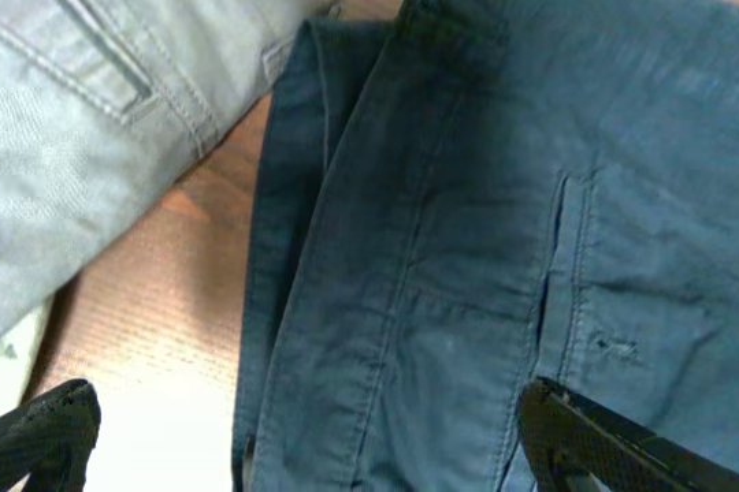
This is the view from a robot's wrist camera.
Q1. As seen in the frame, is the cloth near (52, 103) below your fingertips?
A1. no

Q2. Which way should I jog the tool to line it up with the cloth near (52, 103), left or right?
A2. left

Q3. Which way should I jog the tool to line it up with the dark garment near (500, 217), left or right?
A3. right

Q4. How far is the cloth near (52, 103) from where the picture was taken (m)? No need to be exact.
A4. approximately 0.15 m

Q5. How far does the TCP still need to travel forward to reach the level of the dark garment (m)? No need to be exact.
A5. approximately 0.13 m

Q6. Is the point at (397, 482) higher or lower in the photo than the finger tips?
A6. lower

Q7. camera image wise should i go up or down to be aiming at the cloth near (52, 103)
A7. up

